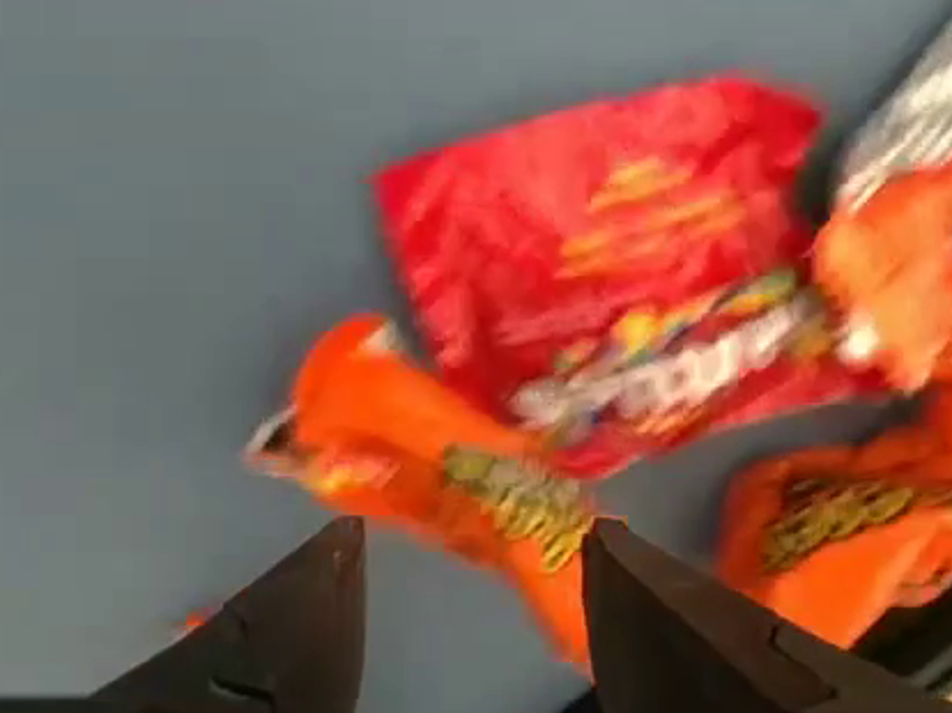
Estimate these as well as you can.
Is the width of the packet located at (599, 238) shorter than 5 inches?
Yes.
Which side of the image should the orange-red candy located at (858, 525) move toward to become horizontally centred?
Left.
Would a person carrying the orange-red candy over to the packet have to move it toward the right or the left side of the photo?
Left.
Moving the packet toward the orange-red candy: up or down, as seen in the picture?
Down.
